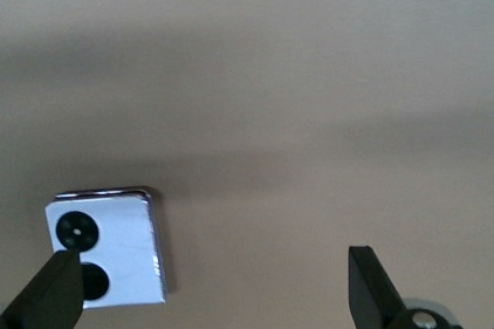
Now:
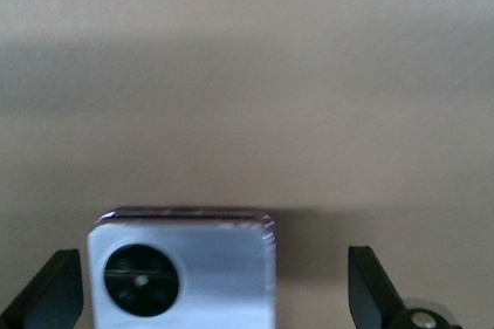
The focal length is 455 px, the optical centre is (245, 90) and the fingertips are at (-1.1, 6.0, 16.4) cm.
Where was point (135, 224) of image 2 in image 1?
[72, 200]
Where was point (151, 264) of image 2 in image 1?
[81, 221]
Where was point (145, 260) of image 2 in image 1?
[77, 220]
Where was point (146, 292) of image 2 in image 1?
[82, 238]
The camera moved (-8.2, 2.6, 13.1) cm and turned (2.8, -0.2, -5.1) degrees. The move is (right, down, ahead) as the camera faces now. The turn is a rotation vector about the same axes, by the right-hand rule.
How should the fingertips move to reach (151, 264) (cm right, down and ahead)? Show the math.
Same point in image 1: (81, 221)
Lens distortion: small
Without the rotation = (81, 221) rotated by (-2.8, 0.2, 5.1) degrees = (68, 230)
Shift in x = 68 - 151 = -83 px
Pixels from centre = 68 - 245 = -177 px
Depth = (focal length * move right - pixels from centre * move ahead) / shift = (455 * (-8.2) - (-177) * 13.1) / (-83) = (-3731 - (-2318.7)) / (-83) = -1412.3 / (-83) = 17.0 cm
Right of the camera = (x - centre x) * depth / focal length = (151 - 245) * 17.0 / 455 = -3.5 cm
Down from the camera = (y - centre y) * depth / focal length = (264 - 90) * 17.0 / 455 = 6.5 cm
From the fingertips = (right, down, depth) - fingertips = (-3.5, 6.5, 17.0) - (-1.1, 6.0, 16.4) = (-2.4, 0.5, 0.6) cm
Between the fingers? maybe
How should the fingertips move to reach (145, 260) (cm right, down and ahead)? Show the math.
Same point in image 1: (77, 220)
Lens distortion: small
Without the rotation = (77, 220) rotated by (-2.8, 0.2, 5.1) degrees = (64, 228)
Shift in x = 64 - 145 = -81 px
Pixels from centre = 64 - 245 = -181 px
Depth = (focal length * move right - pixels from centre * move ahead) / shift = (455 * (-8.2) - (-181) * 13.1) / (-81) = (-3731 - (-2371.1)) / (-81) = -1359.9 / (-81) = 16.8 cm
Right of the camera = (x - centre x) * depth / focal length = (145 - 245) * 16.8 / 455 = -3.7 cm
Down from the camera = (y - centre y) * depth / focal length = (260 - 90) * 16.8 / 455 = 6.3 cm
From the fingertips = (right, down, depth) - fingertips = (-3.7, 6.3, 16.8) - (-1.1, 6.0, 16.4) = (-2.6, 0.3, 0.4) cm
Between the fingers? maybe
